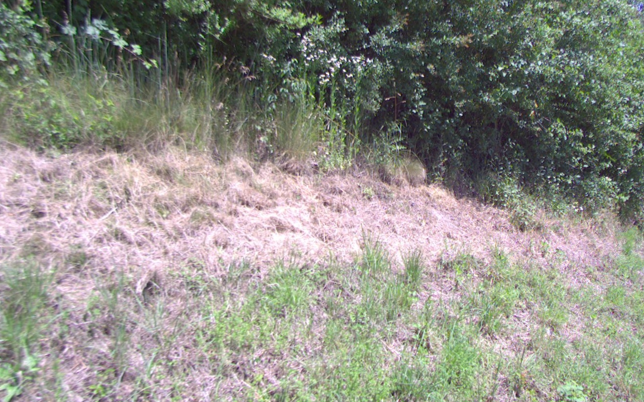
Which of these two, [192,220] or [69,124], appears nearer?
[192,220]

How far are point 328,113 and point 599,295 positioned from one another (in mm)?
3458

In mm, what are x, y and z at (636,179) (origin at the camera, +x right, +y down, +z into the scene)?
(6406, -428, 9360)

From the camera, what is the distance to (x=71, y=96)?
11.2ft

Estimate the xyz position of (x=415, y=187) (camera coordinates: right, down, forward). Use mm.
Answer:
(1076, -152, 5436)

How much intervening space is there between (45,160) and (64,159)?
0.13 m

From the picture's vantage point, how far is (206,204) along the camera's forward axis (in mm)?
3513

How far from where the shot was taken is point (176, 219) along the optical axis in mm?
3194

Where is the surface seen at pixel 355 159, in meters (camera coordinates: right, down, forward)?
(0.36, -0.41, 5.08)

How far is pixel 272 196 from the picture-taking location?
3940 millimetres

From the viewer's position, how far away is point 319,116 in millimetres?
4856

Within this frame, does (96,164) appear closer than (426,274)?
Yes

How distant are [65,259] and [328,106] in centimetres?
302

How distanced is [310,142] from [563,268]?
10.3 ft

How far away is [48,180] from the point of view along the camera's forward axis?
3.05 meters

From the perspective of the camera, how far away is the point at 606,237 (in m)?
7.37

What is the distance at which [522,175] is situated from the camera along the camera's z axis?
25.1 feet

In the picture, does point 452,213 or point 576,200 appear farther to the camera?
point 576,200

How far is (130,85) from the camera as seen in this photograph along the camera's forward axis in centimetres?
424

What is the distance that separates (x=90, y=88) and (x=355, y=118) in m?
2.76

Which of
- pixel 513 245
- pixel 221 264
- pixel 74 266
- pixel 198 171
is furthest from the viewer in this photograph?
pixel 513 245

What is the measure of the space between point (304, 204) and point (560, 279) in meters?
2.65

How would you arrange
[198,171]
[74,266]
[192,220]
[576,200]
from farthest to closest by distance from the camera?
1. [576,200]
2. [198,171]
3. [192,220]
4. [74,266]
